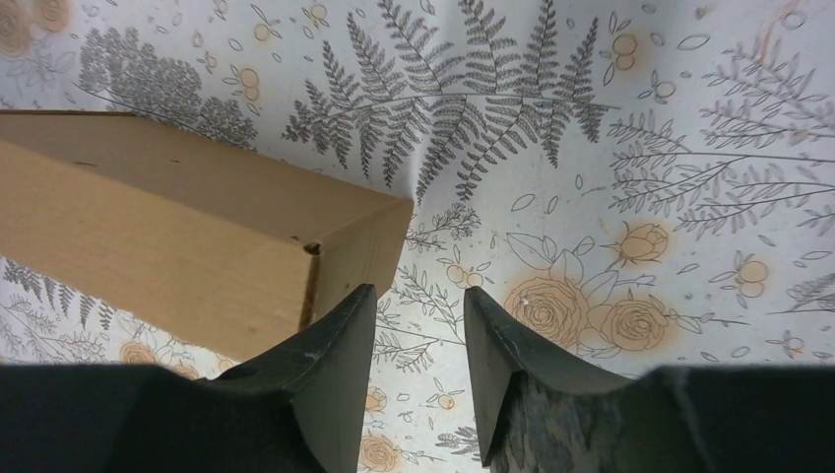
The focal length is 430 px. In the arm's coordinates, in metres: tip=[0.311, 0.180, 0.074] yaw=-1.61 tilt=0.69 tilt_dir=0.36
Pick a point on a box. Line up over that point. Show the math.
Box: at (219, 240)
Where the gripper would land: (462, 245)
Error right in the image ≈ -0.060 m
Error up in the image ≈ 0.021 m
Image right, in the arm's axes = (cos(yaw), sin(yaw)) = (cos(-1.61), sin(-1.61)) = (-0.039, -0.999)
Image up, in the arm's axes = (-sin(yaw), cos(yaw)) = (0.999, -0.039)
Move = error right * image right + error up * image up = -0.060 * (-0.039, -0.999) + 0.021 * (0.999, -0.039) = (0.023, 0.059) m
New position = tip + move = (0.311, 0.180) + (0.023, 0.059) = (0.334, 0.239) m
Distance to move = sqrt(0.023^2 + 0.059^2) = 0.063 m
Lined up already (within 0.02 m)? 0.063 >= 0.02, so no
